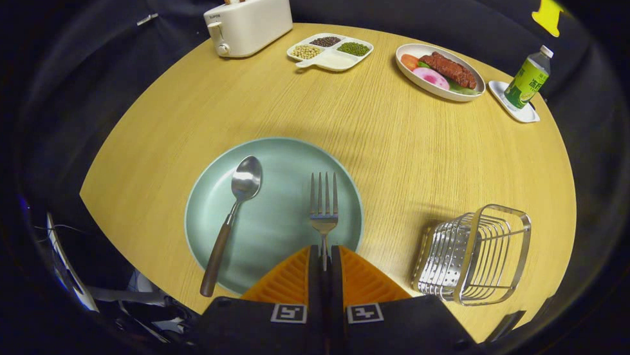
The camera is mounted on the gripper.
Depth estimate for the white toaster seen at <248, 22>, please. roughly 316 mm
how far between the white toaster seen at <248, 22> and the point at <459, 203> roughly 539 mm
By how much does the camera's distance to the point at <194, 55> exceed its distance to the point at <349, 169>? roughly 209 mm
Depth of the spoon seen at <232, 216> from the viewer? roughly 224 mm
